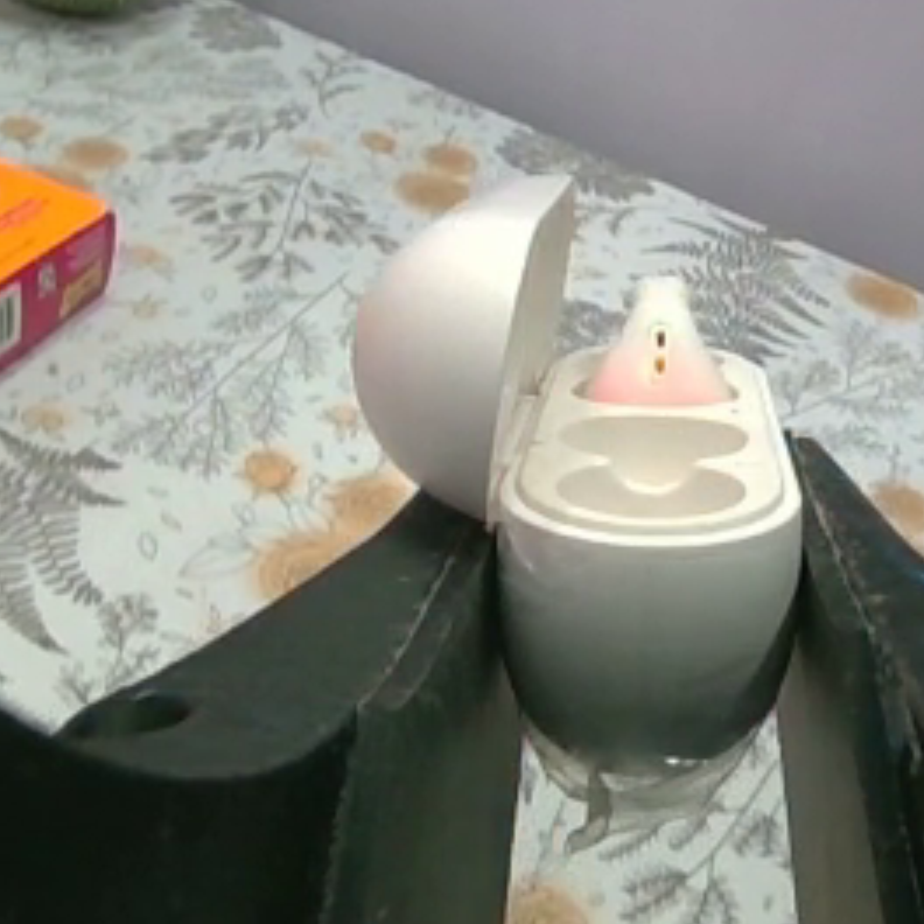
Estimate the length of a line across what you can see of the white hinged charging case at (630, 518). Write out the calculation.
True size ≈ 4.7 cm
Endpoints: (462, 209), (746, 732)
Size in the image = √((746 − 462)² + (732 − 209)²) = 595 px
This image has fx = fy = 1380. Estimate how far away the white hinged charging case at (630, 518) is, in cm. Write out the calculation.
Distance from the camera = focal length × true size / size in the image = 1380 × 4.7 / 595 = 10.9 cm
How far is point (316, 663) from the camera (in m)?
0.09
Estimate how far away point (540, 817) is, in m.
0.40
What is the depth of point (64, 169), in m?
0.62
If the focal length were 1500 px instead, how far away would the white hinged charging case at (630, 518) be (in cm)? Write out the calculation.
Distance from the camera = focal length × true size / size in the image = 1500 × 4.7 / 595 = 11.8 cm
